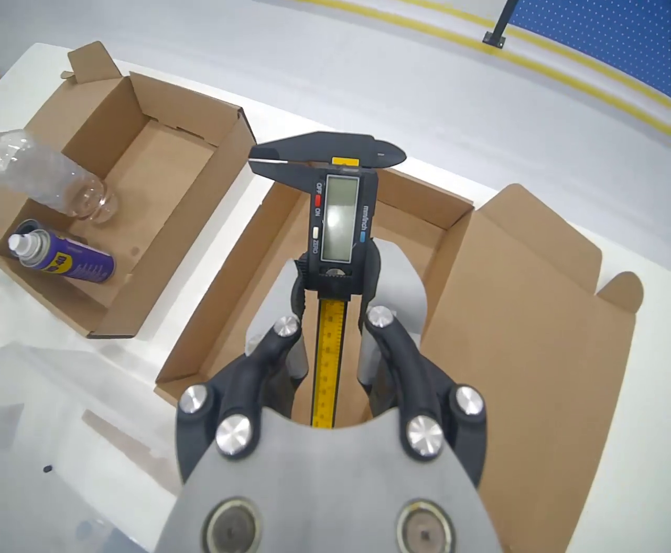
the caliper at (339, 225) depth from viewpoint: 12 cm.
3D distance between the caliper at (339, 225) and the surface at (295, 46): 202 cm.
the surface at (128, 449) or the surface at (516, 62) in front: The surface at (128, 449).
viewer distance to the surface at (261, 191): 36 cm.
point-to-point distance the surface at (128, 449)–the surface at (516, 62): 237 cm.
